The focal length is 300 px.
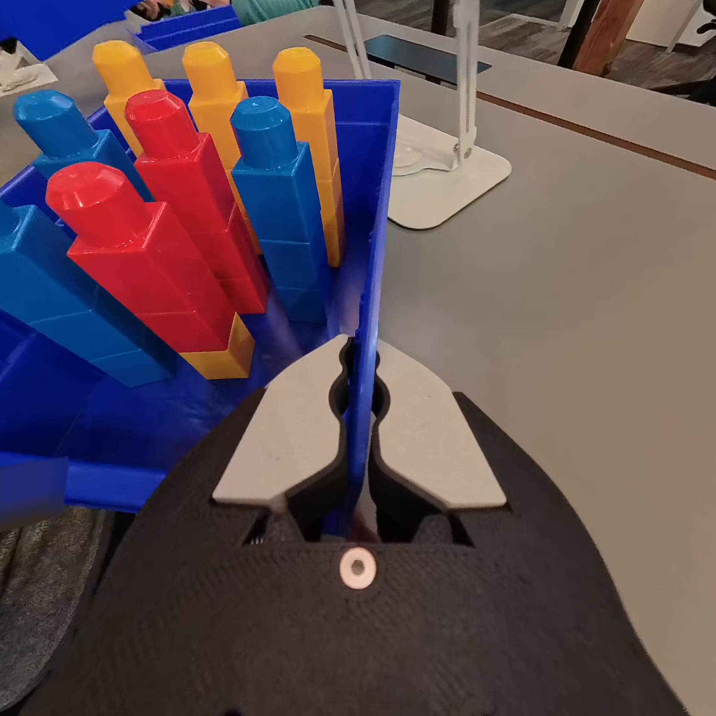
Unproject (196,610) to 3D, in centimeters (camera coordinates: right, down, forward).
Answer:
(-2.4, 3.8, 4.5)

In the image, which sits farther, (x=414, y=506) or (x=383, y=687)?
(x=414, y=506)

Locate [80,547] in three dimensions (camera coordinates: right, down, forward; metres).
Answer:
(-0.263, 0.180, 0.285)

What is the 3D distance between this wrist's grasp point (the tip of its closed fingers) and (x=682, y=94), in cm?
302.7

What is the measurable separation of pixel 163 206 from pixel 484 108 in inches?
18.64

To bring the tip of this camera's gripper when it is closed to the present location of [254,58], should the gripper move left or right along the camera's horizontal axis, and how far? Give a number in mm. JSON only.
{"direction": "left", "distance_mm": 189}

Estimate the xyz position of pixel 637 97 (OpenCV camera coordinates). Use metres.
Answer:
(0.386, -0.360, 0.415)

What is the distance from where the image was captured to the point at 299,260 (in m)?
0.182

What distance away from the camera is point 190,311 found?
0.491 ft

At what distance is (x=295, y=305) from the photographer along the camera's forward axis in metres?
0.216

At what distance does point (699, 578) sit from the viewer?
0.149 m

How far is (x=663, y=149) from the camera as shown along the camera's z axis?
0.347 meters

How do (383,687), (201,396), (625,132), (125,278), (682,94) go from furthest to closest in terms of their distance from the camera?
1. (682,94)
2. (625,132)
3. (201,396)
4. (125,278)
5. (383,687)

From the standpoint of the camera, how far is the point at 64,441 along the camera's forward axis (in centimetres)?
19.3

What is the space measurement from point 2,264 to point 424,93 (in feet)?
1.766

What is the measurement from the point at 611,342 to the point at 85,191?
0.308 meters

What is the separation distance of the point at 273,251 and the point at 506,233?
226 millimetres

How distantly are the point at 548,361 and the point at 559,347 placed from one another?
17 millimetres

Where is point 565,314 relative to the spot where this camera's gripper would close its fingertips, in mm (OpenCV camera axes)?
(162, -26, 89)

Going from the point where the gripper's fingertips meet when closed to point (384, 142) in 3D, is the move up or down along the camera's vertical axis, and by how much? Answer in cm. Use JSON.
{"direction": "up", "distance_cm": 17.1}

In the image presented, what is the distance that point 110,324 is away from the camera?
6.38 inches

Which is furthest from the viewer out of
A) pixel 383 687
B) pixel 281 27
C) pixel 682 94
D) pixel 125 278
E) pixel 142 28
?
pixel 682 94

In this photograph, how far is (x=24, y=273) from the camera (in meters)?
0.128

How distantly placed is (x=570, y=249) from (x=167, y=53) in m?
0.803

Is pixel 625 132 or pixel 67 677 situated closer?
pixel 67 677

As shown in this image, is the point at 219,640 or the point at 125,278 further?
the point at 125,278

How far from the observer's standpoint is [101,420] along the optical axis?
0.201m
